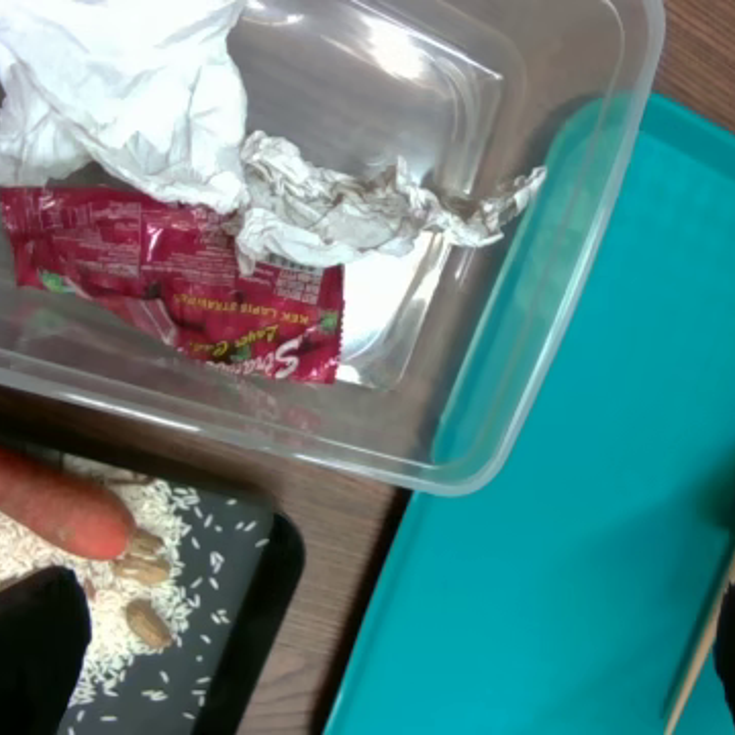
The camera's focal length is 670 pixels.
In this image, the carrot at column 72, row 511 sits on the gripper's left.
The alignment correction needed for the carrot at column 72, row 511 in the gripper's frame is 13.5 centimetres left and 9.8 centimetres down.
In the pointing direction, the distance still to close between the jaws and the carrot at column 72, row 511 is 14.5 centimetres.
